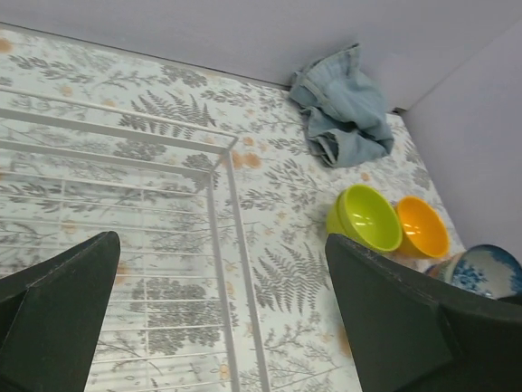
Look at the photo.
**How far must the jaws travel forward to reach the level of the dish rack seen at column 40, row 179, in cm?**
19.6 cm

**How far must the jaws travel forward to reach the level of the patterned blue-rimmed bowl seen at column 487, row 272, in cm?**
13.0 cm

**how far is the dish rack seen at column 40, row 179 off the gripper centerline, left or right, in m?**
0.215 m left

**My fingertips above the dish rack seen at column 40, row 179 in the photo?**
no

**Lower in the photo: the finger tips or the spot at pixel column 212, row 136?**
the finger tips

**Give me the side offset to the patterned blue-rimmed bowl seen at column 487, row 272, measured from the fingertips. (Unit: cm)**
32.8 cm right

